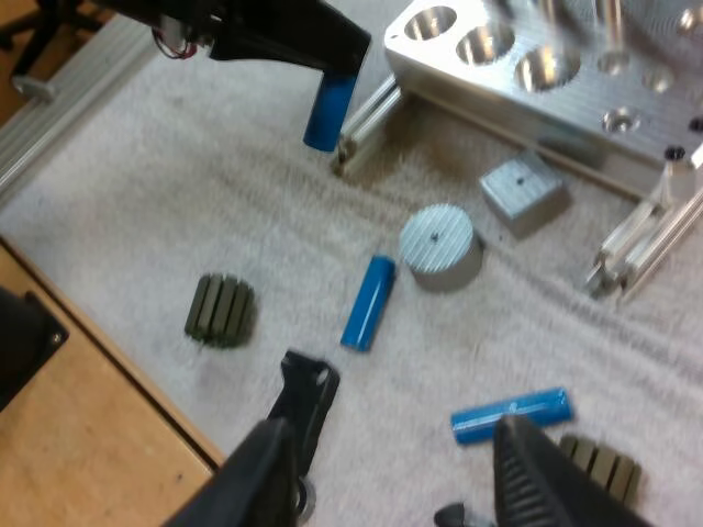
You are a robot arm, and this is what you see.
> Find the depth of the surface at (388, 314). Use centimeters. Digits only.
44.5
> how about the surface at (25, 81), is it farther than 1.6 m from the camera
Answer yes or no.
No
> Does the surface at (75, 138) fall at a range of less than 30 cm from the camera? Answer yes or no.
No
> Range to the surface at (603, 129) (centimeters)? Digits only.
38.6
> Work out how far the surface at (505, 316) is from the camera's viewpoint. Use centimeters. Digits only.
41.4
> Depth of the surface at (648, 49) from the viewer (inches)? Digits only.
15.8
